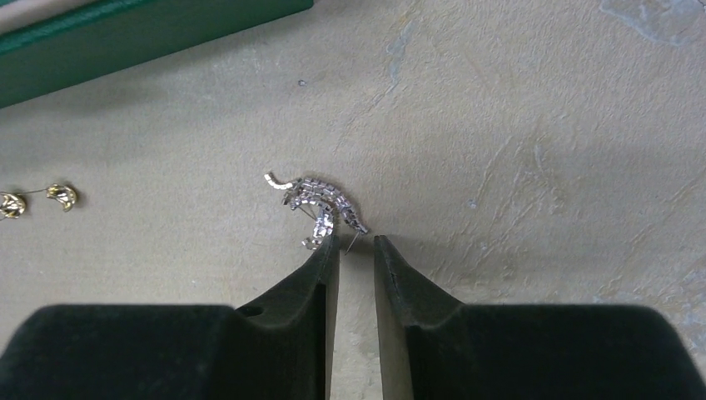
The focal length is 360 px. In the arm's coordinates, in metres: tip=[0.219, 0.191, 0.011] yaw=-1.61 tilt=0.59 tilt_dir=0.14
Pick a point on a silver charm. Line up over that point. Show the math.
Silver charm: at (320, 202)
Going straight down, the gripper lands at: (357, 238)
Error right in the picture: about -0.015 m
Error up in the picture: about 0.015 m
Picture right, in the arm's axes = (cos(yaw), sin(yaw)) = (cos(-1.61), sin(-1.61)) = (-0.039, -0.999)
Picture up, in the arm's axes = (-sin(yaw), cos(yaw)) = (0.999, -0.039)
Move = error right * picture right + error up * picture up = -0.015 * (-0.039, -0.999) + 0.015 * (0.999, -0.039) = (0.016, 0.014) m
Goal = tip + move = (0.219, 0.191) + (0.016, 0.014) = (0.235, 0.205) m
Distance to move = sqrt(0.016^2 + 0.014^2) = 0.021 m
Lined up before the move (within 0.02 m)? 0.021 >= 0.02, so no
